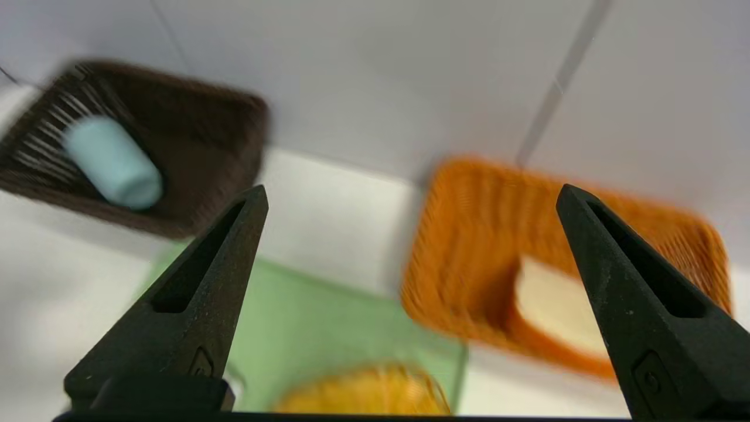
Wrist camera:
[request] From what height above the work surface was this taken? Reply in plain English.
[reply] The camera is 17.3 in above the work surface.
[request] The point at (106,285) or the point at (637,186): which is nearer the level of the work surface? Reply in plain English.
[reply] The one that's lower is the point at (106,285).
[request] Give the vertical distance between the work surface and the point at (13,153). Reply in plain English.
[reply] Measured up from the work surface, the point at (13,153) is at 3.6 in.
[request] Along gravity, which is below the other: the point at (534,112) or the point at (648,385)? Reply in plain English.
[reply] The one that's lower is the point at (534,112).
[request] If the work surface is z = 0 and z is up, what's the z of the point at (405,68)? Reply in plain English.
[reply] Measured up from the work surface, the point at (405,68) is at 7.6 in.
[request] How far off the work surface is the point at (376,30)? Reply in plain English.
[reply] The point at (376,30) is 8.9 in above the work surface.
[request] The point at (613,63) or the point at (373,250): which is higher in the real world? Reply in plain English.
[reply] Of the point at (613,63) and the point at (373,250), the point at (613,63) is higher.
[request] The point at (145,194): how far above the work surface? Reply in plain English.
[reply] The point at (145,194) is 1.4 in above the work surface.
